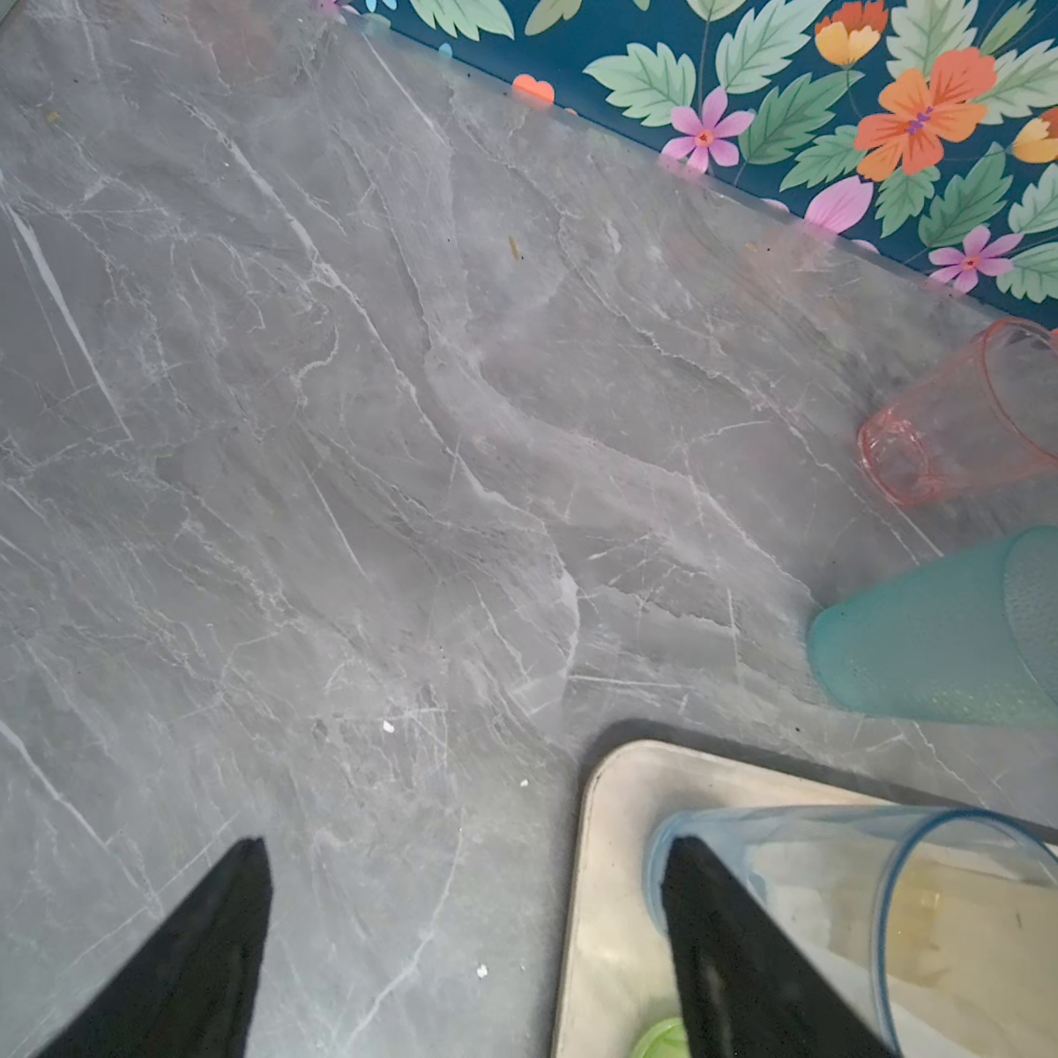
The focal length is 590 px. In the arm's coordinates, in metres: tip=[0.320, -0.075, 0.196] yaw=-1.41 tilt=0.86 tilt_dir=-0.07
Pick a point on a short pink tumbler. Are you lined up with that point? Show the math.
Short pink tumbler: pixel (998, 420)
Where the gripper would land if lowered vertically: (361, 816)
Gap right in the picture ≈ 0.310 m
Gap up in the picture ≈ 0.175 m
Picture right, in the arm's axes = (cos(yaw), sin(yaw)) = (cos(-1.41), sin(-1.41)) = (0.160, -0.987)
Picture up, in the arm's axes = (-sin(yaw), cos(yaw)) = (0.987, 0.160)
Move = gap right × picture right + gap up × picture up = 0.310 × (0.160, -0.987) + 0.175 × (0.987, 0.160) = (0.222, -0.278) m
Target = tip + move = (0.320, -0.075) + (0.222, -0.278) = (0.542, -0.353) m
Length of the move = √(0.222² + (-0.278)²) = 0.356 m
Lined up (within 0.02 m)? 0.356 ≥ 0.02, so no
